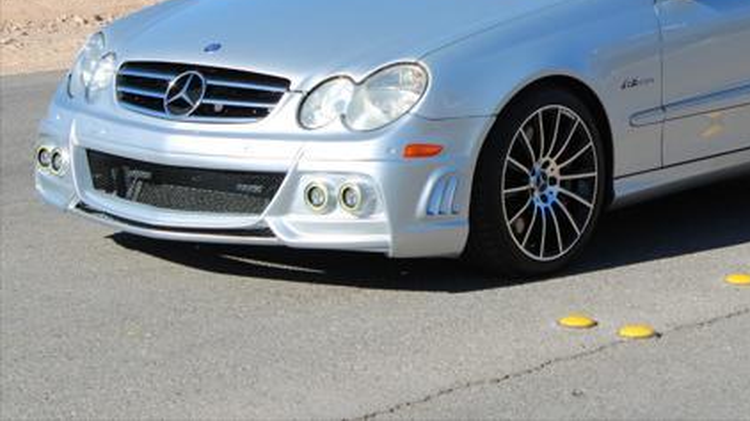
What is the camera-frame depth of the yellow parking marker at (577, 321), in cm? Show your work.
Opposite edges: (557, 320), (597, 322)
Actual size across the line of sight ~ 12.9 cm
Size in pixels = sqrt((597 - 557)**2 + (322 - 320)**2) = 40 px
Focal length ~ 2020 px
Distance = focal length * actual size / size in pixels = 2020 * 12.9 / 40 = 651.5 cm
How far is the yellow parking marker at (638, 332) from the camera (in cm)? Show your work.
Opposite edges: (618, 333), (659, 333)
Actual size across the line of sight ~ 12.9 cm
Size in pixels = 659 - 618 = 41 px
Distance = focal length * actual size / size in pixels = 2020 * 12.9 / 41 = 635.6 cm
